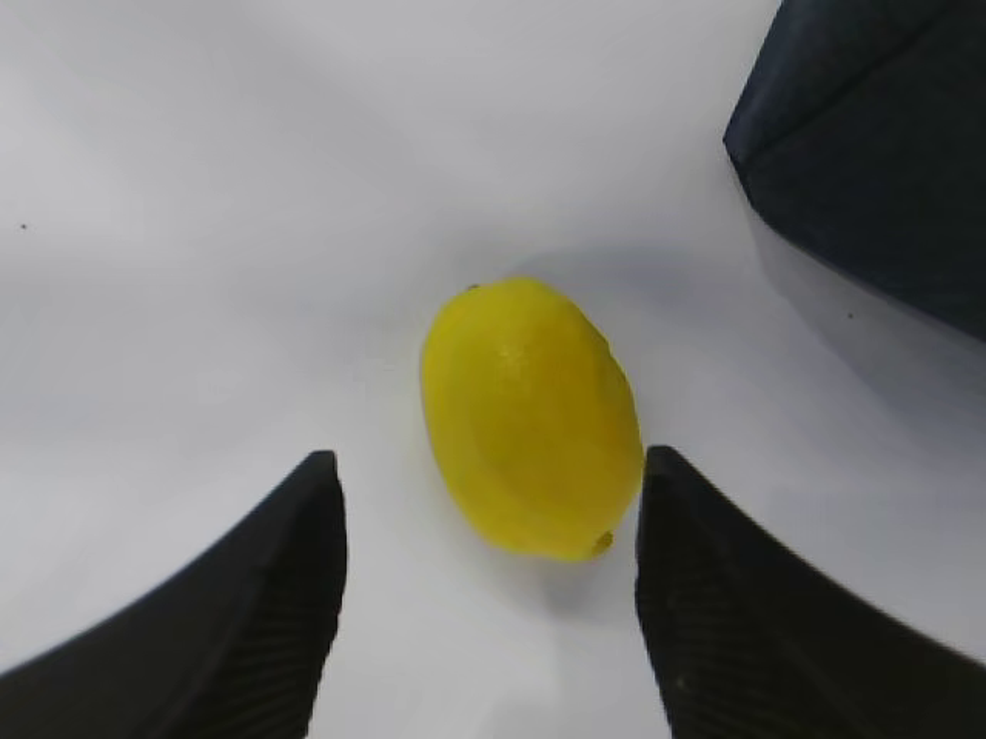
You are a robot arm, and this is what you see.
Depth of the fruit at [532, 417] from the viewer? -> 16.8 cm
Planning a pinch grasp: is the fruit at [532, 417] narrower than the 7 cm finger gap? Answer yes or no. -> yes
